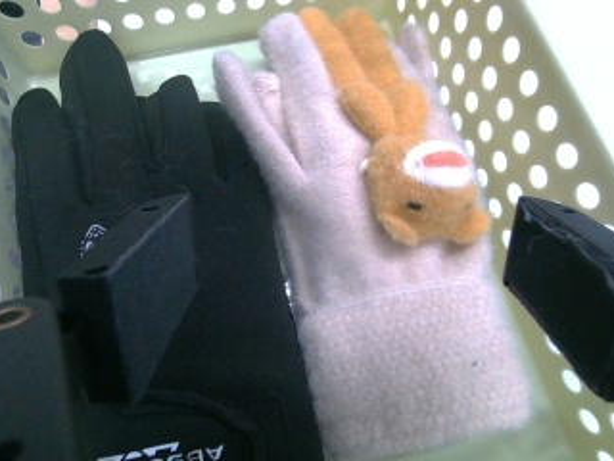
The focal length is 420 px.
**The spot at pixel (160, 235) is it farther from camera than the spot at pixel (292, 306)? Return a boolean.**
False

**What depth does the camera see the spot at pixel (135, 66) at?**
From the viewpoint of this photo, the spot at pixel (135, 66) is 214 millimeters away.

**Estimate the distance between the camera and the spot at pixel (543, 356).**
As far as I can tell, the spot at pixel (543, 356) is 168 millimeters from the camera.

